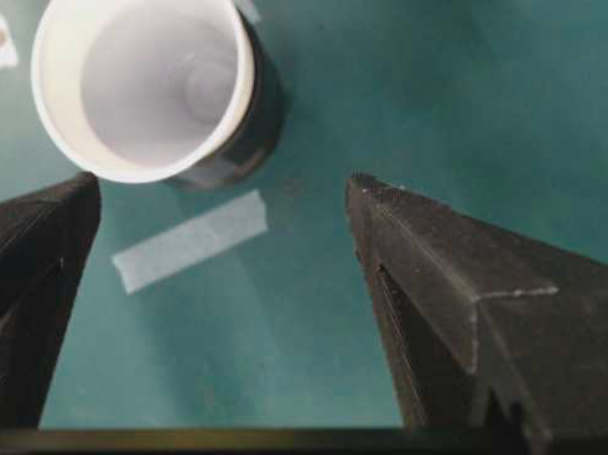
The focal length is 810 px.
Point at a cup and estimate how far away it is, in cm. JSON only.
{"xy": [155, 80], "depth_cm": 34.1}
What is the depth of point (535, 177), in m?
0.324
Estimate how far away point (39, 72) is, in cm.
28.3
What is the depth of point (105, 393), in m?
0.348
